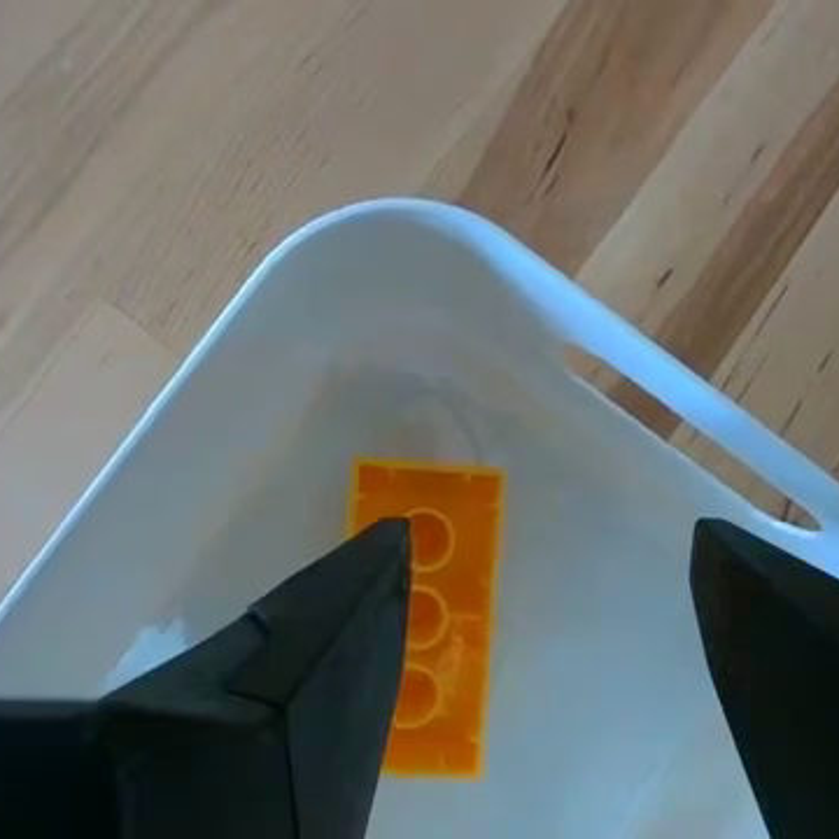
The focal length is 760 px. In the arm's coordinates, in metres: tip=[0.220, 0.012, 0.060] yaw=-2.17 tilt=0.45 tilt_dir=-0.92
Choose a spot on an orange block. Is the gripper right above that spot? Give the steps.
Orange block: at (446, 499)
Spot straight below the gripper: (490, 527)
Gap right in the image: about -0.014 m
Gap up in the image: about 0.008 m
Image right, in the arm's axes = (cos(yaw), sin(yaw)) = (cos(-2.17), sin(-2.17)) = (-0.564, -0.826)
Image up, in the arm's axes = (-sin(yaw), cos(yaw)) = (0.826, -0.564)
Move = gap right * image right + gap up * image up = -0.014 * (-0.564, -0.826) + 0.008 * (0.826, -0.564) = (0.015, 0.007) m
Goal = tip + move = (0.220, 0.012) + (0.015, 0.007) = (0.235, 0.019) m
Distance to move = sqrt(0.015^2 + 0.007^2) = 0.017 m
Lined up (within 0.02 m)? 0.017 < 0.02, so yes
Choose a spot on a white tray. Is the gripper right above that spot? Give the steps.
White tray: at (392, 334)
Spot straight below the gripper: (490, 527)
Gap right in the image: about -0.025 m
Gap up in the image: about 0.047 m
Image right, in the arm's axes = (cos(yaw), sin(yaw)) = (cos(-2.17), sin(-2.17)) = (-0.564, -0.826)
Image up, in the arm's axes = (-sin(yaw), cos(yaw)) = (0.826, -0.564)
Move = gap right * image right + gap up * image up = -0.025 * (-0.564, -0.826) + 0.047 * (0.826, -0.564) = (0.053, -0.006) m
Goal = tip + move = (0.220, 0.012) + (0.053, -0.006) = (0.273, 0.006) m
Distance to move = sqrt(0.053^2 + (-0.006)^2) = 0.053 m
Lined up (within 0.02 m)? 0.053 >= 0.02, so no
